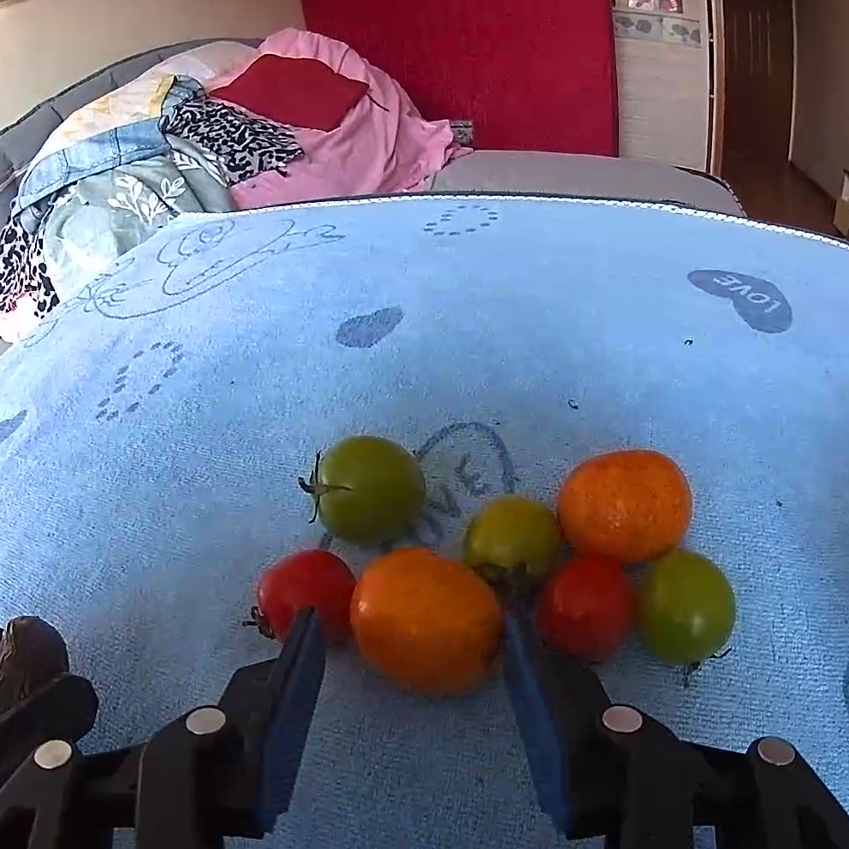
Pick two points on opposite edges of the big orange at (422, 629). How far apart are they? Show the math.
Real span ≈ 3.3 cm
Edge pixels: (401, 684), (451, 559)
Span in pixels = sqrt((451 - 401)^2 + (684 - 559)^2) = 135 px
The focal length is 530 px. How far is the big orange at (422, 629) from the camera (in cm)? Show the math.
Depth = focal length * real span / span in pixels = 530 * 3.3 / 135 = 13.0 cm
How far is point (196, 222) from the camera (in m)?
0.461
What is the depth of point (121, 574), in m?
0.175
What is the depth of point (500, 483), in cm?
18.2
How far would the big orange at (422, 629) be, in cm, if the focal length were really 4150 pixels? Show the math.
Depth = focal length * real span / span in pixels = 4150 * 3.3 / 135 = 101.4 cm
